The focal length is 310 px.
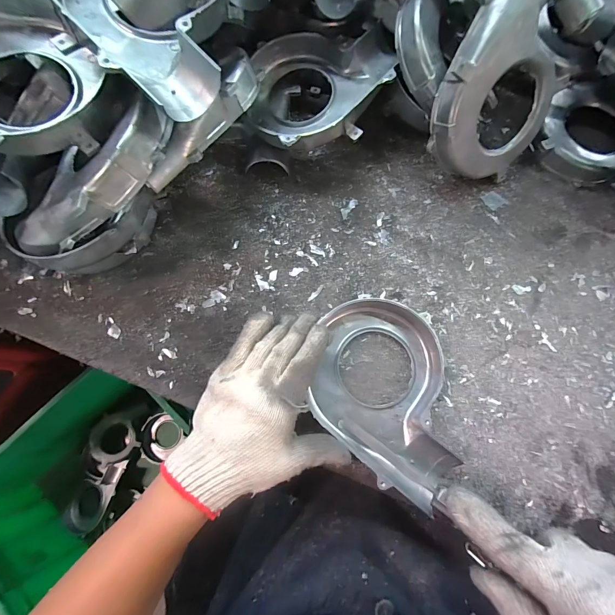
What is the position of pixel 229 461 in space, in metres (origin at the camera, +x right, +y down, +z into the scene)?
(-0.067, 0.131, 0.262)

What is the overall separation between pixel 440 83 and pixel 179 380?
427 mm

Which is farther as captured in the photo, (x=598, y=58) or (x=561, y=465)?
(x=598, y=58)

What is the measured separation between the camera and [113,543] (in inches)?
10.03

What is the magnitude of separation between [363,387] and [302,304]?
117mm

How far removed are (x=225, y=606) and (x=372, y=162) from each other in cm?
55.3

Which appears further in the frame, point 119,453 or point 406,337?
point 119,453

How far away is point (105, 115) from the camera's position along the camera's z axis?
0.916 ft

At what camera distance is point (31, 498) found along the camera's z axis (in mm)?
796

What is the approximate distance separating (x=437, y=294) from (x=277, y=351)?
0.676 ft

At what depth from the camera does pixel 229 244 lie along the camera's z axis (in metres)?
0.38

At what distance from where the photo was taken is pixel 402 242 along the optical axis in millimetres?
392

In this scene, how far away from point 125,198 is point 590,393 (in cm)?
52.0

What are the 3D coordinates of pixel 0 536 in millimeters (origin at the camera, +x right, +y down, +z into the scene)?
(-750, 559, 745)

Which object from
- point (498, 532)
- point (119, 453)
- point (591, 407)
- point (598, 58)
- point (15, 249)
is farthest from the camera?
point (119, 453)

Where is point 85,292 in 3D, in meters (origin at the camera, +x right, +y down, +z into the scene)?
(-0.258, -0.018, 0.358)

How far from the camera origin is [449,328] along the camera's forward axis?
1.188 feet

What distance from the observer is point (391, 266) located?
38.2 cm

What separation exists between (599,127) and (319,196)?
40.2 centimetres

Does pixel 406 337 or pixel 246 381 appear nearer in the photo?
pixel 246 381

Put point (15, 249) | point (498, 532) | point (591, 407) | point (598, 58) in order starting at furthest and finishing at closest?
point (598, 58) > point (591, 407) > point (15, 249) > point (498, 532)

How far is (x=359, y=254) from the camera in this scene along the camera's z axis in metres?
0.39

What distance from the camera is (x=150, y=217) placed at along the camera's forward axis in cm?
37.0
